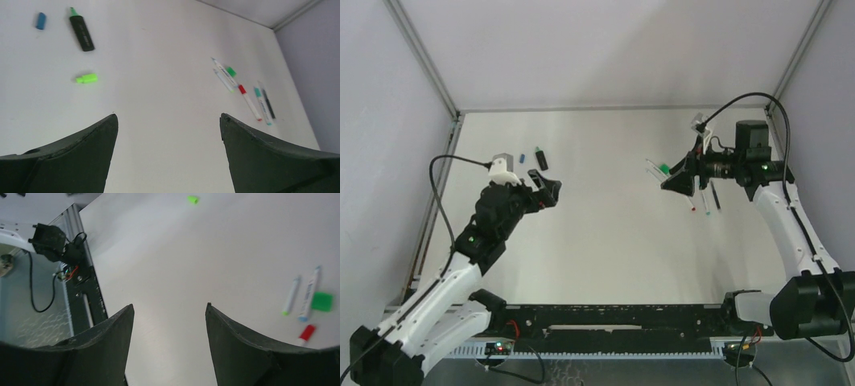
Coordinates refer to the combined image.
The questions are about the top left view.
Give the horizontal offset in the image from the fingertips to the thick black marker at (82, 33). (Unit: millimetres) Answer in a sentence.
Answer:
The left/right gap between the gripper fingers and the thick black marker at (82, 33) measures 173mm left.
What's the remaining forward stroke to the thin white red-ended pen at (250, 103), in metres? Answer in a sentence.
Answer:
To be level with the thin white red-ended pen at (250, 103), the gripper must still advance 0.235m.
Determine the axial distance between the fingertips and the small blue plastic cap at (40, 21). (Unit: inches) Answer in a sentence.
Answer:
Measured along the approach axis, the fingertips are short of the small blue plastic cap at (40, 21) by 8.9in.
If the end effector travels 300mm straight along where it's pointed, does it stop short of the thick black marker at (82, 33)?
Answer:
no
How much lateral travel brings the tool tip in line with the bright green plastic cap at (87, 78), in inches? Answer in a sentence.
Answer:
The left/right gap between the gripper fingers and the bright green plastic cap at (87, 78) measures 6.0in left.
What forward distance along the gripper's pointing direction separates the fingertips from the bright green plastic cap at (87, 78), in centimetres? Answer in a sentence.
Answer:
The approach-axis offset between the TCP and the bright green plastic cap at (87, 78) is 14.8cm.
